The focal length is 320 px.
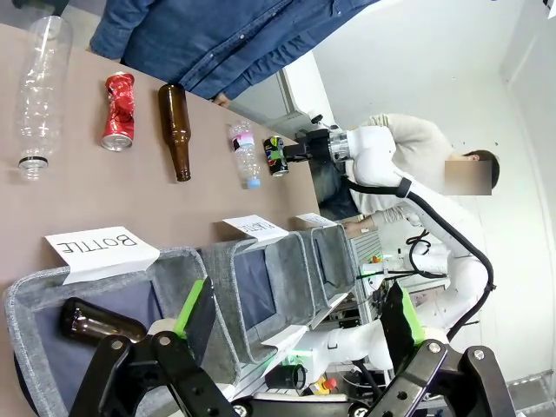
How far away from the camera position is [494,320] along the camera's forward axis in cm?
260.4

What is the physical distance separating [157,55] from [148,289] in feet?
1.67

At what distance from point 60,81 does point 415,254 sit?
2.01 m

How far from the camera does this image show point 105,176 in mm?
440

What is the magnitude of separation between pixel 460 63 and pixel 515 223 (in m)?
1.72

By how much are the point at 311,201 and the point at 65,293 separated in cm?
90.4

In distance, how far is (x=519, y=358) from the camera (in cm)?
239.8

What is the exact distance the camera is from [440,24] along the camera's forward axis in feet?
6.74

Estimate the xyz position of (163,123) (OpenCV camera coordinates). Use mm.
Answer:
(-221, -173, 567)

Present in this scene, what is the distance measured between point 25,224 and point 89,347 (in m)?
0.18

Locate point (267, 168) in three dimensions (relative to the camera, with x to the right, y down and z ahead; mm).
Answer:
(-31, -127, 901)

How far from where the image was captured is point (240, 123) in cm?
81.3

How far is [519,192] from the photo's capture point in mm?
2565

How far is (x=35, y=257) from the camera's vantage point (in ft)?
1.02

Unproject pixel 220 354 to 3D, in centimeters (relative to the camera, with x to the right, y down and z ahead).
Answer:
(-8.8, 21.7, 44.4)

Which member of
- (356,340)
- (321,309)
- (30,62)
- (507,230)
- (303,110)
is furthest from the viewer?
(507,230)

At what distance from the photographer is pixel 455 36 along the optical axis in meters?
2.17

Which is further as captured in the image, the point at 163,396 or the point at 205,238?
the point at 205,238

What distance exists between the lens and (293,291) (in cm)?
76.1

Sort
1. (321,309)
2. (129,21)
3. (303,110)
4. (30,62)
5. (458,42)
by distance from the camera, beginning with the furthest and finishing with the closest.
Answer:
(458,42), (303,110), (321,309), (129,21), (30,62)

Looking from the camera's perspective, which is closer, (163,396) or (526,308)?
(163,396)

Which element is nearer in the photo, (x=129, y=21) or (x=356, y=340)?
(x=129, y=21)

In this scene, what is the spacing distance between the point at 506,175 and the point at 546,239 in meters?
0.80
